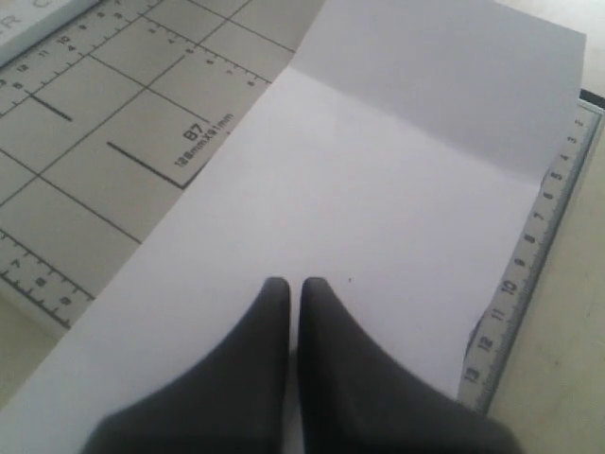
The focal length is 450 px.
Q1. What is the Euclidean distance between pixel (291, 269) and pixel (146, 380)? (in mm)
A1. 49 mm

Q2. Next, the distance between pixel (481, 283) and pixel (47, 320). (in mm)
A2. 125 mm

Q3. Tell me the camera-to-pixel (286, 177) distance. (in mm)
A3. 155 mm

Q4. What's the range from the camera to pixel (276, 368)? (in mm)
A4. 75 mm

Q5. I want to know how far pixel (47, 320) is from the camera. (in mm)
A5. 127 mm

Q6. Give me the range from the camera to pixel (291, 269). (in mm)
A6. 137 mm

